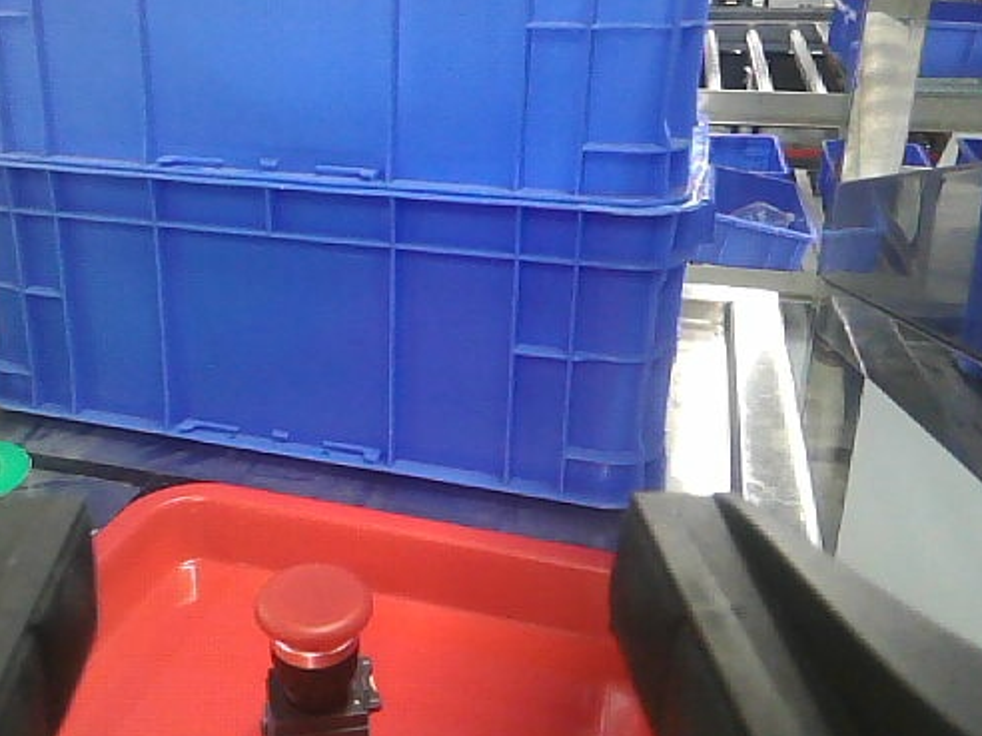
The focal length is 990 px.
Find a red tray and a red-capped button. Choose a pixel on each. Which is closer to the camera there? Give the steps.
Red tray: at (511, 711), depth ≈ 37.5 cm
Red-capped button: at (312, 607), depth ≈ 31.5 cm
Compare the depths: 31.5 < 37.5
Answer: red-capped button
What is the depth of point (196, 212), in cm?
53.4
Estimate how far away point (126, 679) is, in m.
0.392
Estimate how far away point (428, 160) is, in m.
0.486
